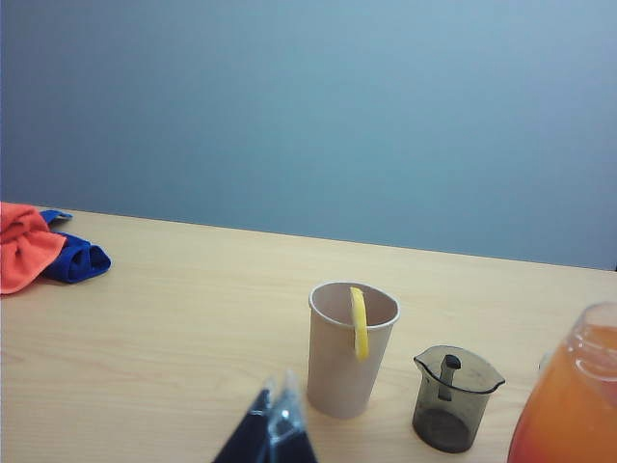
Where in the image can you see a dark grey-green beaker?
[455, 397]

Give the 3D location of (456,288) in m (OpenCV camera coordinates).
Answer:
(0.201, 0.081, 0.632)

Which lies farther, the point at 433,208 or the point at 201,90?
the point at 433,208

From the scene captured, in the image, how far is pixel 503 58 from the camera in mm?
670

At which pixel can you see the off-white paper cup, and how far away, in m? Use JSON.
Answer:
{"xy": [352, 352], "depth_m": 0.339}

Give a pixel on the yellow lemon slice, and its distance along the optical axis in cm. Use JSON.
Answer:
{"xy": [359, 321], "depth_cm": 31.0}

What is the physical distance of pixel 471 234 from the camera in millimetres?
761

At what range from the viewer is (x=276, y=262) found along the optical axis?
2.074 ft

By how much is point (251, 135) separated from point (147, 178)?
0.609ft

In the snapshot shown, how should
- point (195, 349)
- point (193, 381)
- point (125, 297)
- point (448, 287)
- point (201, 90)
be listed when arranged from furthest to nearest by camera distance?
point (201, 90) > point (448, 287) > point (125, 297) > point (195, 349) > point (193, 381)

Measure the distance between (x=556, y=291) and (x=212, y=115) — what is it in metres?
0.595

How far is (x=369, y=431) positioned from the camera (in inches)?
13.84

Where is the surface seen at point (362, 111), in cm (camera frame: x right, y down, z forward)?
(7.3, -19.1, 68.9)

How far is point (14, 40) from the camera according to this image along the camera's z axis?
2.112 ft

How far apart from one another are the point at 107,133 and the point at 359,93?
39.9cm

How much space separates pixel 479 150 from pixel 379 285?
0.958 ft

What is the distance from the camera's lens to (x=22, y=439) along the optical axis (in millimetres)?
299

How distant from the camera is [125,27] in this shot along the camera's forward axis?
64.2 cm

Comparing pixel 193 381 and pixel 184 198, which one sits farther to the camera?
pixel 184 198

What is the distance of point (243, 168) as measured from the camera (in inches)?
28.08
